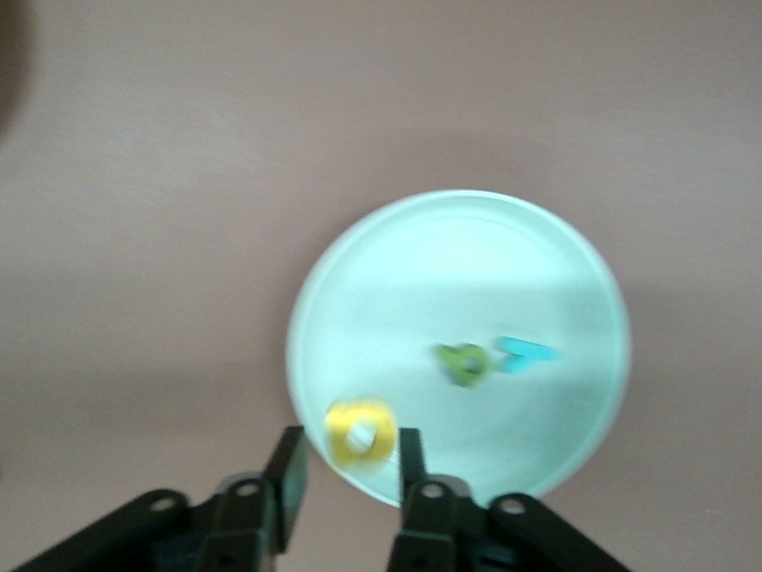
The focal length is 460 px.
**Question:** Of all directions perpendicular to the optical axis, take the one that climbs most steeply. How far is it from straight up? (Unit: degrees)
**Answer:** 82

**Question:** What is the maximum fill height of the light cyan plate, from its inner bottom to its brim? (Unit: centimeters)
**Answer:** 2.3

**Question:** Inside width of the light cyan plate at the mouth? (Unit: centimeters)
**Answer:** 18.7

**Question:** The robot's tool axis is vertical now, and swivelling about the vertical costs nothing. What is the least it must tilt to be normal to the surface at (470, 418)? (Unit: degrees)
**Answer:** 0

